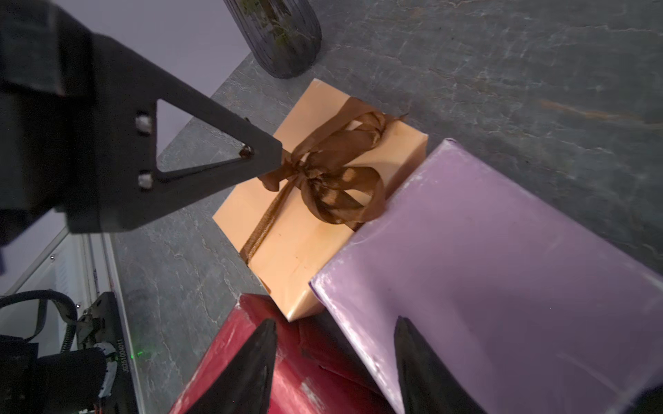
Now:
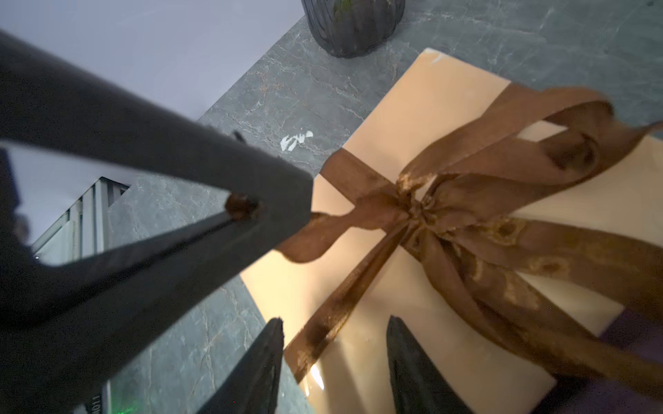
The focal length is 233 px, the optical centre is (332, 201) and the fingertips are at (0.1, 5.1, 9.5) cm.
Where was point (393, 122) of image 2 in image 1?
[294, 123]
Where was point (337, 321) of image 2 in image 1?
[266, 227]
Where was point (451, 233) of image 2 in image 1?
[315, 178]
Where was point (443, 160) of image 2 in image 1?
[312, 143]
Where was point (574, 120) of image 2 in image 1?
[365, 119]
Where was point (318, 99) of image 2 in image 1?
[267, 110]
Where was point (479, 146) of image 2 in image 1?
[327, 132]
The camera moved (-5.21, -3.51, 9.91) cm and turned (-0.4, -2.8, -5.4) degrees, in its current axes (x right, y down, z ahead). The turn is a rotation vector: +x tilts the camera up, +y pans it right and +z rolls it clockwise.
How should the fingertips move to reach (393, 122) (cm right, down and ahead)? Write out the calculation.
In image 1: (294, 123)
Lens distortion: small
With the camera's turn undone = (294, 123) rotated by (0.4, 2.8, 5.4) degrees = (313, 119)
Parallax in x = 313 - 393 = -80 px
Pixels from centre = 313 - 332 = -19 px
Depth = (focal length * move right - pixels from centre * move ahead) / parallax = (233 * (-5.21) - (-19) * 9.91) / (-80) = (-1213.93 - (-188.29)) / (-80) = -1025.64 / (-80) = 12.8 cm
Right of the camera ≈ 3.3 cm
Down from the camera ≈ -4.0 cm
From the fingertips = (right, down, depth) - fingertips = (3.3, -4.0, 12.8) - (0.1, 5.1, 9.5) = (3.2, -9.1, 3.3) cm
Is that point where the fingertips would close? no
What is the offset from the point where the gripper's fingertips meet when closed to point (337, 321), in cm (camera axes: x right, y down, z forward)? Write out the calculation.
In image 1: (266, 227)
Lens distortion: small
With the camera's turn undone = (266, 227) rotated by (0.4, 2.8, 5.4) degrees = (276, 219)
Parallax in y = 219 - 321 = -102 px
Pixels from centre = 219 - 201 = 18 px
Depth = (focal length * move down - pixels from centre * move ahead) / parallax = (233 * (-3.51) - 18 * 9.91) / (-102) = (-817.83 - 178.38) / (-102) = -996.21 / (-102) = 9.8 cm
Right of the camera ≈ 0.2 cm
Down from the camera ≈ 4.7 cm
From the fingertips = (right, down, depth) - fingertips = (0.2, 4.7, 9.8) - (0.1, 5.1, 9.5) = (0.1, -0.4, 0.3) cm
Is that point where the fingertips would close? yes
